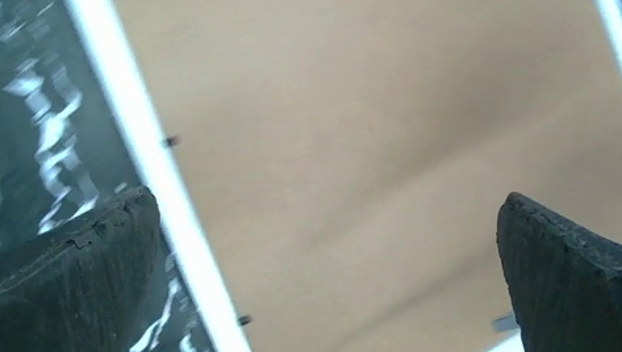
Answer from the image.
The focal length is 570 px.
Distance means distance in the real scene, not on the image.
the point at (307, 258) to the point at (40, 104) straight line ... 163 mm.
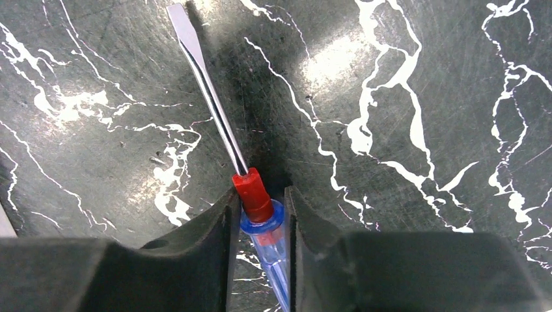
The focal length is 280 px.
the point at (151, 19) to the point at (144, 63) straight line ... 18 mm.
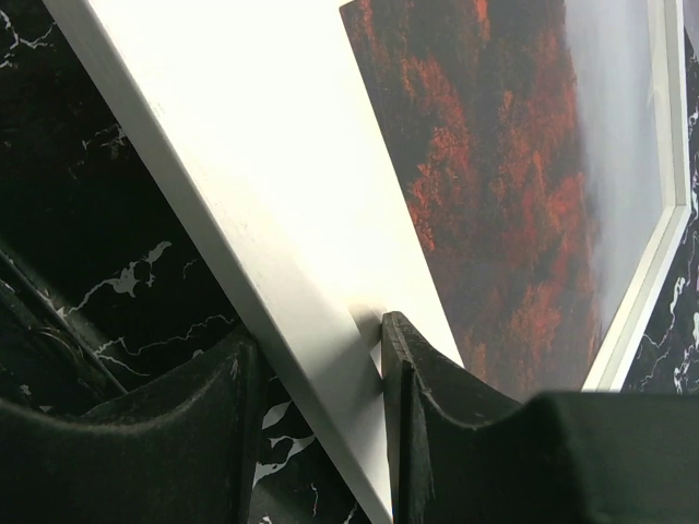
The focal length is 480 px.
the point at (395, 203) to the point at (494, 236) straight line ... 68 mm.
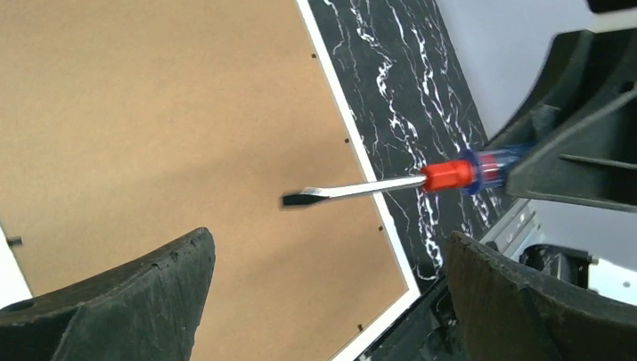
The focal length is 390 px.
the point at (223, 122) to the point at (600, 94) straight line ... 269 mm.
